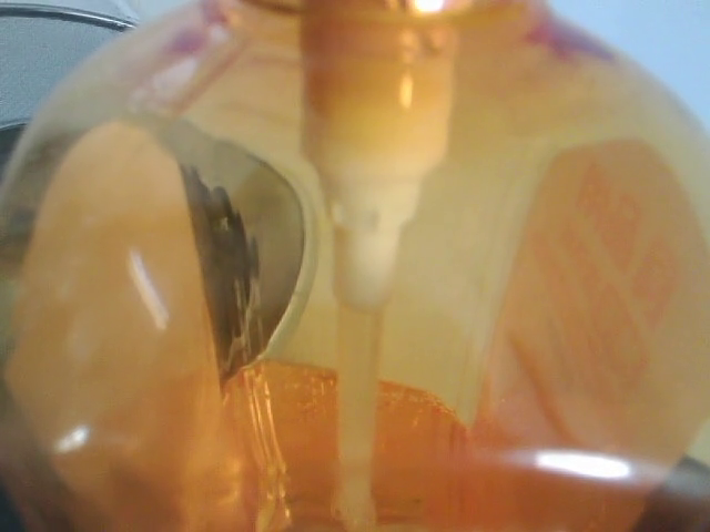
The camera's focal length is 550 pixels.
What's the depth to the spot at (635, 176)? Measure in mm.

357 mm

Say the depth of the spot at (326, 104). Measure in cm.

34.0 cm

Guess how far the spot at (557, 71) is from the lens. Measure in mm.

392 mm

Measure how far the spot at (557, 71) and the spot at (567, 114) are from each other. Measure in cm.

3.8 cm

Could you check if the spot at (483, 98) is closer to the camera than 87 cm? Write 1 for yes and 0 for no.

1

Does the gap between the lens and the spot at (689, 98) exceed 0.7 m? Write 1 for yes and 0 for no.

0

